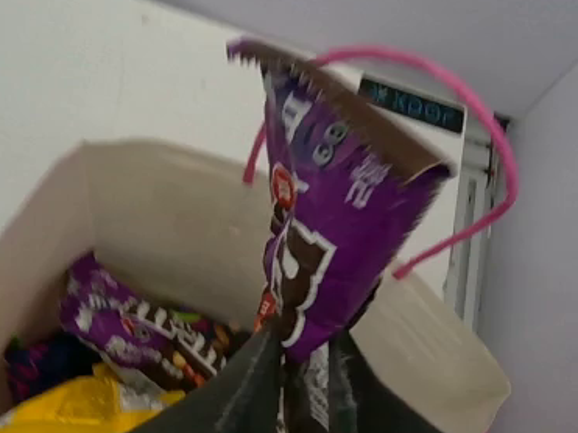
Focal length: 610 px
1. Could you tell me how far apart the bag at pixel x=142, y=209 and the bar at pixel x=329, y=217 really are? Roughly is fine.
Approximately 7in
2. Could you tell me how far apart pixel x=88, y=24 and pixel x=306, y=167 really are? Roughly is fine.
Approximately 20in
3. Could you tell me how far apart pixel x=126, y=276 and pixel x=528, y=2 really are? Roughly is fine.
Approximately 15in
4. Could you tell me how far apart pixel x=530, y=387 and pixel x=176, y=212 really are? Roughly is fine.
Approximately 13in
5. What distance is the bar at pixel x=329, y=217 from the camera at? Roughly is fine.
Approximately 4in
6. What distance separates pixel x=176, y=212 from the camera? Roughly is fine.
Approximately 11in
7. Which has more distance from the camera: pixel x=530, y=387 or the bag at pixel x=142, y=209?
Pixel x=530, y=387
